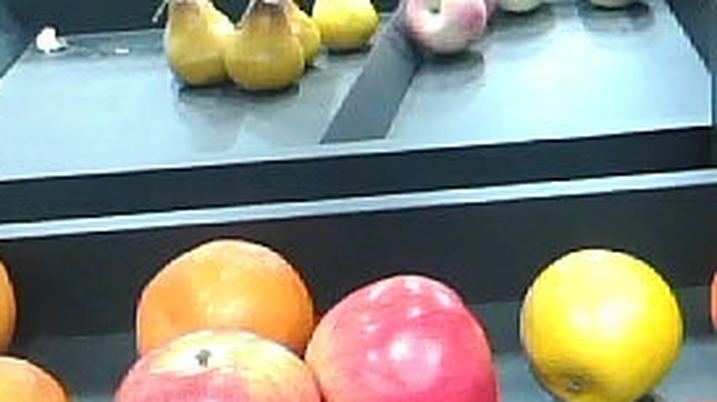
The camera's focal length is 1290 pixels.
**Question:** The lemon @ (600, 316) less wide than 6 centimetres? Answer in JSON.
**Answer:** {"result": false}

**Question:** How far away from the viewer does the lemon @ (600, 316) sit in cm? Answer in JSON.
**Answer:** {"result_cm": 65.6}

